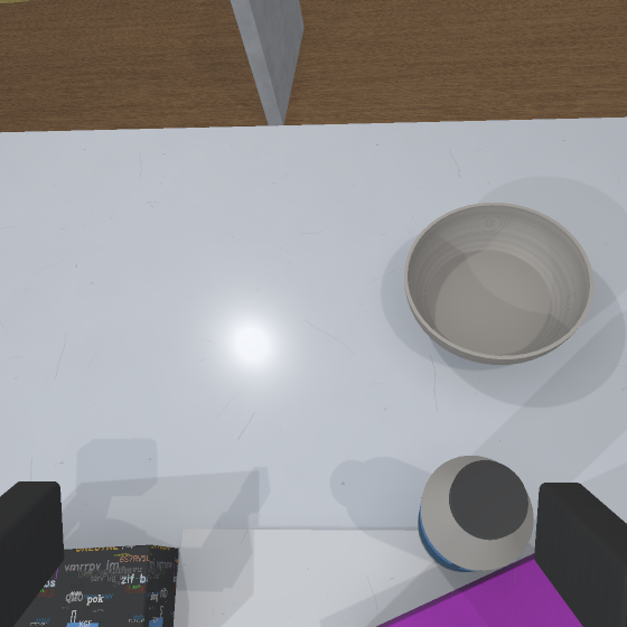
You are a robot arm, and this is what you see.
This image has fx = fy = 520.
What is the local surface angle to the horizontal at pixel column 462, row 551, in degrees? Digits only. 66
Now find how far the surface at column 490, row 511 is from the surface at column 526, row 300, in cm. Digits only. 23.1
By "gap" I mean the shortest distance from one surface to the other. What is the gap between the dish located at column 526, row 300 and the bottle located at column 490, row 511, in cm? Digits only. 7.9
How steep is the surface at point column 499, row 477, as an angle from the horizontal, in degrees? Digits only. 0
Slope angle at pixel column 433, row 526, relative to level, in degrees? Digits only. 67
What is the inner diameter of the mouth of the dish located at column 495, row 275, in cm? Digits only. 12.4
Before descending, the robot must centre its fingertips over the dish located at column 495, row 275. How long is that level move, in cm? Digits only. 20.7
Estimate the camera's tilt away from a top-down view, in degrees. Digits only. 28
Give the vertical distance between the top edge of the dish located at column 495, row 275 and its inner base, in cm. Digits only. 3.8
